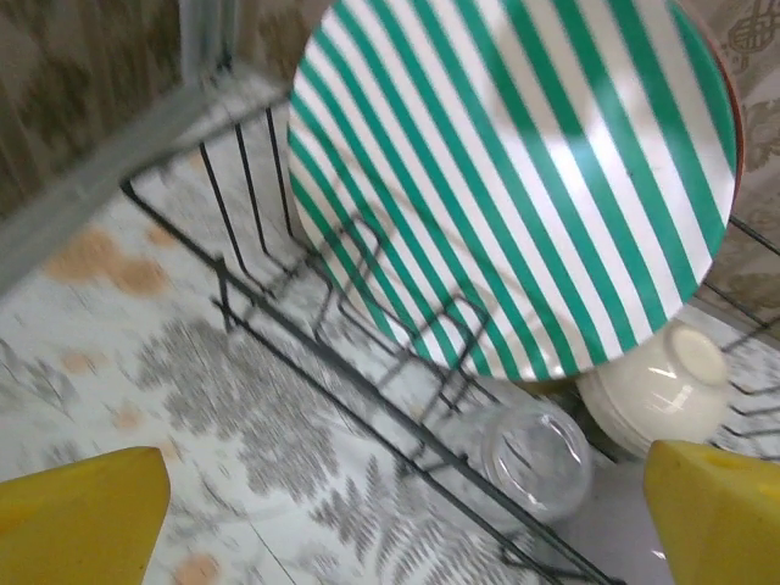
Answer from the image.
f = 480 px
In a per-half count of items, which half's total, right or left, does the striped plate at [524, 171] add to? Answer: right
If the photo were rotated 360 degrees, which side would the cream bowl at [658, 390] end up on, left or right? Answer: right
